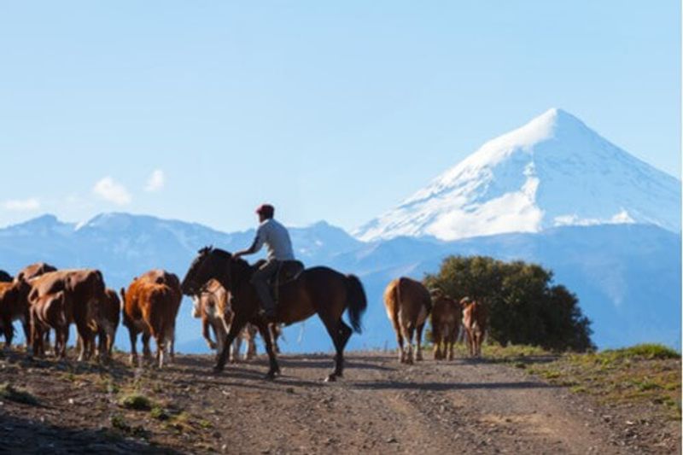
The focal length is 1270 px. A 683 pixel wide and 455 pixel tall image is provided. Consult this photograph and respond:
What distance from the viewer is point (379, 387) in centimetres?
2439

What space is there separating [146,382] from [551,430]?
7321 mm

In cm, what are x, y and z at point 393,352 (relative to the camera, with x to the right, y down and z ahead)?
(172, 417, 4209)

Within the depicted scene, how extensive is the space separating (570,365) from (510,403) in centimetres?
804

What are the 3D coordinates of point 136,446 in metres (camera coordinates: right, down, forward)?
(-2.53, 2.70, 15.60)

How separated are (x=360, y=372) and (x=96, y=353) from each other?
6011mm

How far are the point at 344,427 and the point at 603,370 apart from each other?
10508 millimetres

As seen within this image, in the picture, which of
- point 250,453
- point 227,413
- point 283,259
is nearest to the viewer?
point 250,453

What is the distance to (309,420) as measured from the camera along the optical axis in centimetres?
1936

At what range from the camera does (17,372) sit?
21.4 metres

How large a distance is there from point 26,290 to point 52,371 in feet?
20.1

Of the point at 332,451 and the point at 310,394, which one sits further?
the point at 310,394

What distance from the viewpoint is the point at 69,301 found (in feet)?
85.8

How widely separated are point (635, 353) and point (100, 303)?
45.4 ft

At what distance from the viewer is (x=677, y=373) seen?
25984mm

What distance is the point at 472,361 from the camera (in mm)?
33000

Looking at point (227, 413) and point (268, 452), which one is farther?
point (227, 413)

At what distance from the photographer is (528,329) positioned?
6575cm

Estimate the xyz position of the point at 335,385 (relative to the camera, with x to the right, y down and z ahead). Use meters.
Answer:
(-0.11, 3.05, 24.48)

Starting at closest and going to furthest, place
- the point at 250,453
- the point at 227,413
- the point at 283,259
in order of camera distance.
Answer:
1. the point at 250,453
2. the point at 227,413
3. the point at 283,259

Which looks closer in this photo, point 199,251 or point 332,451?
point 332,451

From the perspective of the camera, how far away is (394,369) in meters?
29.4

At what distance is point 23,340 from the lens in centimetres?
3372
